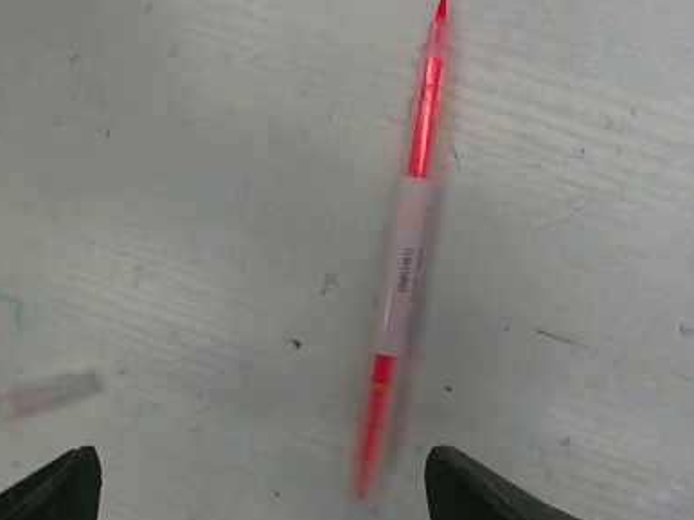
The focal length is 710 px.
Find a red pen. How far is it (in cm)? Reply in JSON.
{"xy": [416, 189], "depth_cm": 18.2}
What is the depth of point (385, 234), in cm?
19.6
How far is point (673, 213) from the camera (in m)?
0.177
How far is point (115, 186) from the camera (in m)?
0.213
